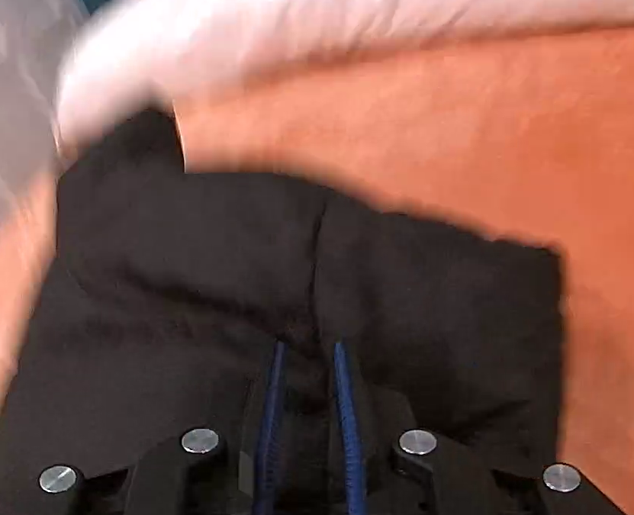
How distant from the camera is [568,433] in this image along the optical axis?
0.724 feet

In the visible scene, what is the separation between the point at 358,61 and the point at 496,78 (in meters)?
0.241

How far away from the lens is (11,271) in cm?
59.2

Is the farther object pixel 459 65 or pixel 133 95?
pixel 133 95

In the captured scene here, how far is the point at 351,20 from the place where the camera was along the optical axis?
2.224 feet

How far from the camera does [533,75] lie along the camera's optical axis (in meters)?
0.488

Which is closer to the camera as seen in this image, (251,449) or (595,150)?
(251,449)

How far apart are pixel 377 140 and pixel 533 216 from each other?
21.2 cm

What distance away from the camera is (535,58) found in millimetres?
515

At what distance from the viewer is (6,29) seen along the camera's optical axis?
4.432 feet

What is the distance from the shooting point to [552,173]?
36.6 centimetres

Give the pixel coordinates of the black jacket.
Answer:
(310, 267)

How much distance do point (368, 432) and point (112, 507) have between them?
0.050 meters

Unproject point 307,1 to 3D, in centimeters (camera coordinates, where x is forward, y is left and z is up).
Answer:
(68.0, 1.5, 41.3)

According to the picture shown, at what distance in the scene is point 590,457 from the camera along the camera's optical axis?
206 millimetres

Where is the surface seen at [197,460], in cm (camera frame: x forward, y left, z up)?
(7.7, 2.1, -3.7)

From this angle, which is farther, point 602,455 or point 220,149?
point 220,149

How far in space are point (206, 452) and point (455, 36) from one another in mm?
712
